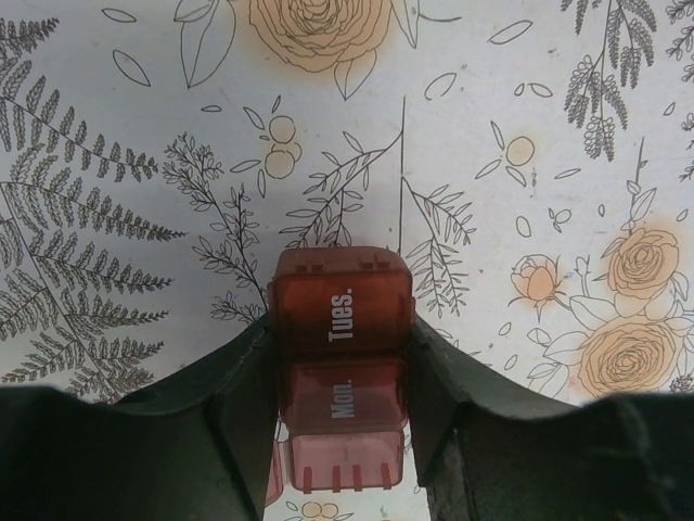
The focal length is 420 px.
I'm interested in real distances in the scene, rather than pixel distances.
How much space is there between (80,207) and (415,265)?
0.367 feet

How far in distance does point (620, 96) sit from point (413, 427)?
121mm

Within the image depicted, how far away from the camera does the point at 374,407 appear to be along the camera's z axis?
12.9cm

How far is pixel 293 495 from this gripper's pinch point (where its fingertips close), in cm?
9.1

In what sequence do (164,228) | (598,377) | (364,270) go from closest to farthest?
(364,270)
(164,228)
(598,377)

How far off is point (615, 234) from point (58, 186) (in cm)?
18.7

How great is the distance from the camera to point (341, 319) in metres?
0.118

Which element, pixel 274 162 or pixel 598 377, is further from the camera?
pixel 598 377

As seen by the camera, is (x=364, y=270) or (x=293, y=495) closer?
(x=364, y=270)

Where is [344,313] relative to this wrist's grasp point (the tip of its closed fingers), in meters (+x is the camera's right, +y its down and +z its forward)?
(0.001, -0.006, -0.032)

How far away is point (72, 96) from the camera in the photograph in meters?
0.123

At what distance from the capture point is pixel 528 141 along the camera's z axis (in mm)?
135

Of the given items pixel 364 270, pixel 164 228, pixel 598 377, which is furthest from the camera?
pixel 598 377

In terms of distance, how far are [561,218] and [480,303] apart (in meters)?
0.040

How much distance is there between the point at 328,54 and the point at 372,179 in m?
0.039

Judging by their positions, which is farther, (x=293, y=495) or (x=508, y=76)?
(x=293, y=495)

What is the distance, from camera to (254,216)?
139mm

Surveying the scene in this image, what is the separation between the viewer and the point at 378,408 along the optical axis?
13.0cm

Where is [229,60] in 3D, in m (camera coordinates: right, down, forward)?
(-0.035, -0.059, 0.122)

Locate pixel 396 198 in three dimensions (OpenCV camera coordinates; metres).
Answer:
(0.016, -0.022, 0.139)

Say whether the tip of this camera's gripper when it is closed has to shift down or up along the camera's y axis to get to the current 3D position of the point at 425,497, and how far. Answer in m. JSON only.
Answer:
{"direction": "down", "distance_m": 0.039}

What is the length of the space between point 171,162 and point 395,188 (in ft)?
0.233

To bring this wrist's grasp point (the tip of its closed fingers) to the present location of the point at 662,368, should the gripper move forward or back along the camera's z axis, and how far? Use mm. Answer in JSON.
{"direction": "forward", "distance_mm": 20}

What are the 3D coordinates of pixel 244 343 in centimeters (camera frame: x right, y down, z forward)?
(-2.7, 2.0, 10.8)

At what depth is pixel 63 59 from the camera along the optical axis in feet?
0.393

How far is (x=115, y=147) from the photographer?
12.9 centimetres

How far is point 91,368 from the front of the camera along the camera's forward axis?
0.511 ft
